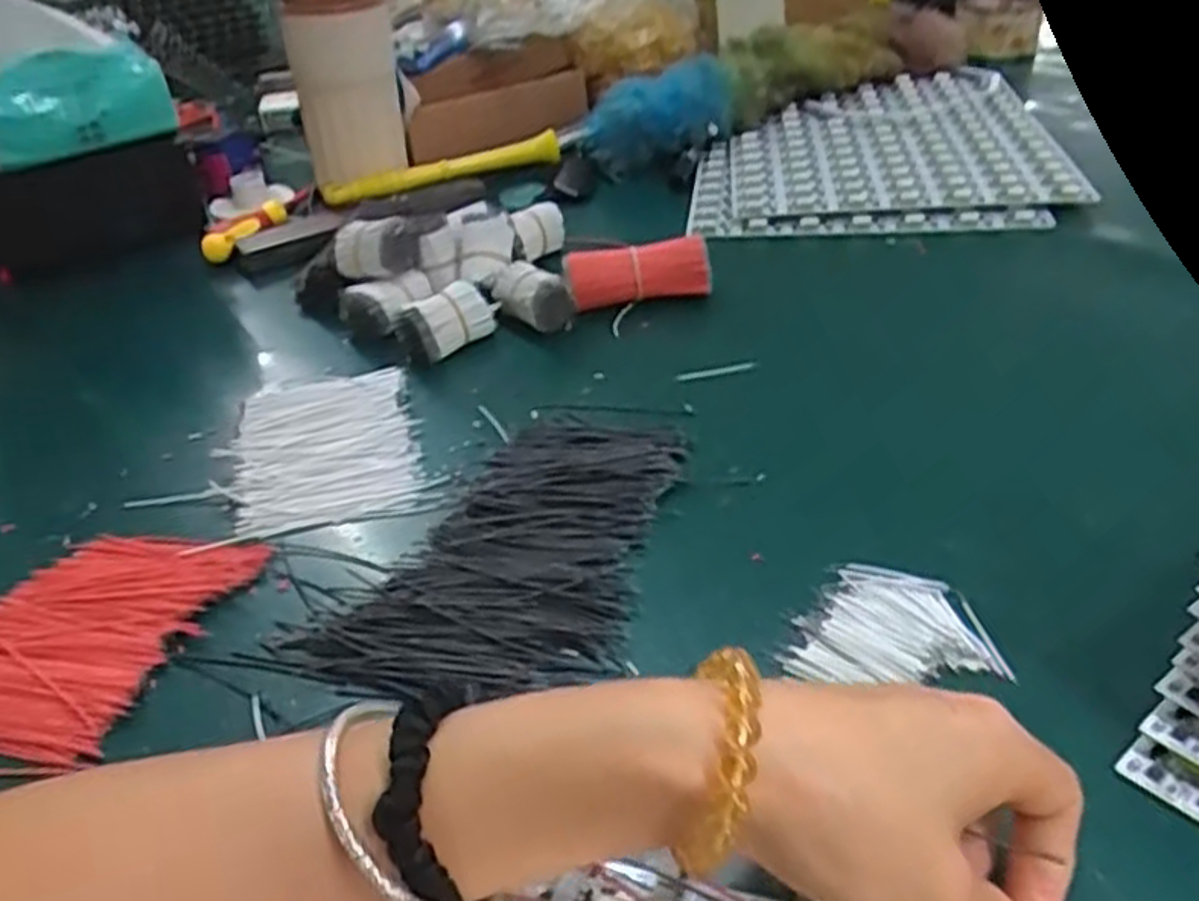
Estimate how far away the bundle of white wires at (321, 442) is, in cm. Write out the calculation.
Edge pixels: (222, 490), (421, 453)
True size ≈ 10.4 cm
Apparent size = sqrt((421 - 222)^2 + (490 - 453)^2) = 202 px
Focal length ≈ 970 px
Distance = focal length * true size / apparent size = 970 * 10.4 / 202 = 49.9 cm
